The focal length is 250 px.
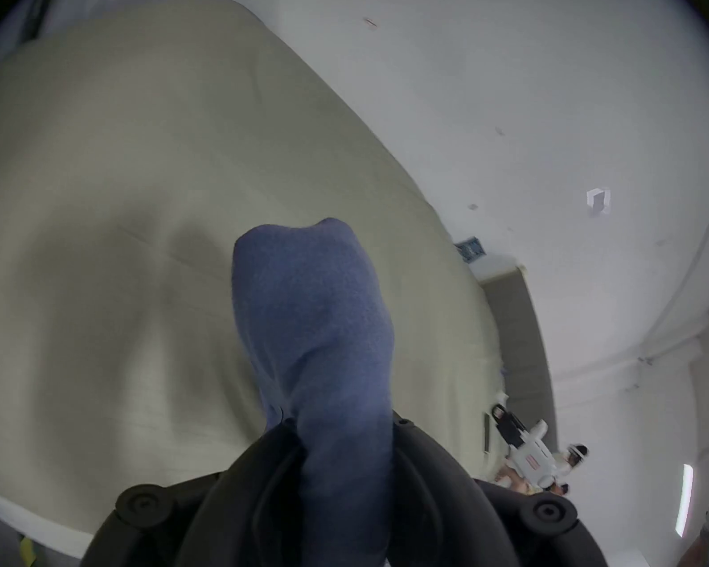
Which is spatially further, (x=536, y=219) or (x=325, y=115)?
(x=536, y=219)

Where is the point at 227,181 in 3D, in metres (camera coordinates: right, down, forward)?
(-0.152, -0.126, 0.266)

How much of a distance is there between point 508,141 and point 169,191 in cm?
123.5

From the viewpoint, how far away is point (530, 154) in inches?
35.61

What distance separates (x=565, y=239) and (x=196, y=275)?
187.3 cm

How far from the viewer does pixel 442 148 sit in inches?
38.48

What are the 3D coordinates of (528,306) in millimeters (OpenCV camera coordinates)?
(1054, 122, 1299)

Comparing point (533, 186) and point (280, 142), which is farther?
point (533, 186)

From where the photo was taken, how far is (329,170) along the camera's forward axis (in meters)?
0.472

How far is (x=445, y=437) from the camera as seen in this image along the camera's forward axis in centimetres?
50.5

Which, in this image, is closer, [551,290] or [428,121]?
[428,121]

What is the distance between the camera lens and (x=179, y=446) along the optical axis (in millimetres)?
141

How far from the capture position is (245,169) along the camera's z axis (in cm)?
29.6

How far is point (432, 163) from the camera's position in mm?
1047

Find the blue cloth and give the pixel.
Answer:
[323,332]

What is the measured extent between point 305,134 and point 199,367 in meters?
0.461

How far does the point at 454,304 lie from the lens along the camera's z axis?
2.869 feet

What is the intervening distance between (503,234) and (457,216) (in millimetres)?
341
